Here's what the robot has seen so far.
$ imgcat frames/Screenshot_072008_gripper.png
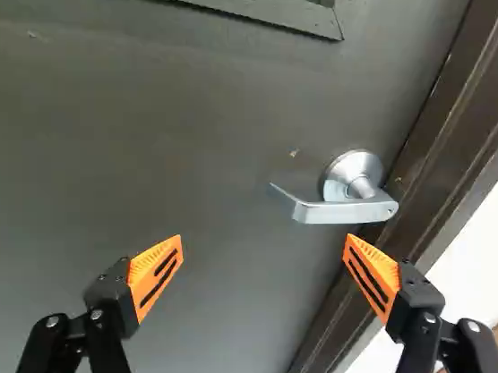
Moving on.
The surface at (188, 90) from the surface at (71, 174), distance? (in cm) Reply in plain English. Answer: 13.7 centimeters or so.
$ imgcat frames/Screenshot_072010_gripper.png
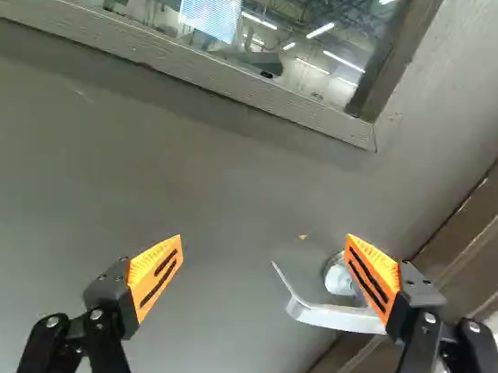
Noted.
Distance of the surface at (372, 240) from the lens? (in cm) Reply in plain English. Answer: Somewhere near 24.3 centimeters.
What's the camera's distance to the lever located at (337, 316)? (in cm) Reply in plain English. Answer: It's about 19.3 centimeters away.
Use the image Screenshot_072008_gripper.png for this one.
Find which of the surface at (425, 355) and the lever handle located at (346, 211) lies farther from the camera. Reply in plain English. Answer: The lever handle located at (346, 211).
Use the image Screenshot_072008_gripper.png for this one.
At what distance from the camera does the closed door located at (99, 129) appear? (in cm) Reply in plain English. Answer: Its depth is about 19.5 centimeters.
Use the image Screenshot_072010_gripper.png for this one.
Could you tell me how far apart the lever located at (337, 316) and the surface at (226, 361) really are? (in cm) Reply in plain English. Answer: Around 25.9 centimeters.
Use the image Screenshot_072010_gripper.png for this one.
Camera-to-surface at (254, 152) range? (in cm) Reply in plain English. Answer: About 19.0 centimeters from the camera.
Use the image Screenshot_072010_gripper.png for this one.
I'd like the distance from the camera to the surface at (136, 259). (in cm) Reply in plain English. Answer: 14.2 centimeters.
